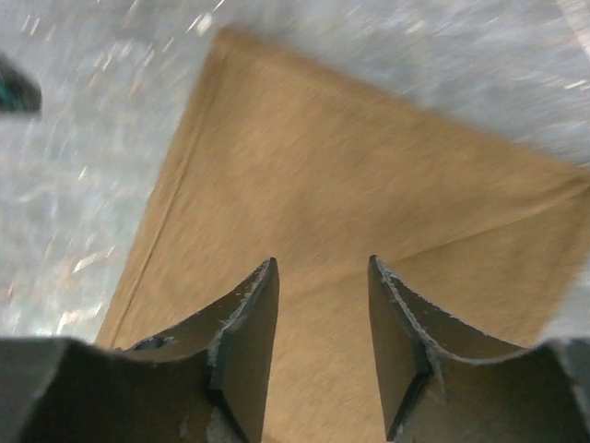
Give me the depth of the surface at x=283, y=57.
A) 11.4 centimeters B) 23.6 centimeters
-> B
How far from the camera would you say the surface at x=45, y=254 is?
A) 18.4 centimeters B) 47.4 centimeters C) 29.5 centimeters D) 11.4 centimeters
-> C
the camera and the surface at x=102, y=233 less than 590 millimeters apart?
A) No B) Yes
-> B
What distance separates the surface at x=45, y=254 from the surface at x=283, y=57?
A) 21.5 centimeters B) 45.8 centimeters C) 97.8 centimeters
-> A
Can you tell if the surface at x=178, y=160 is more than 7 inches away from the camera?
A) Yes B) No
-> A
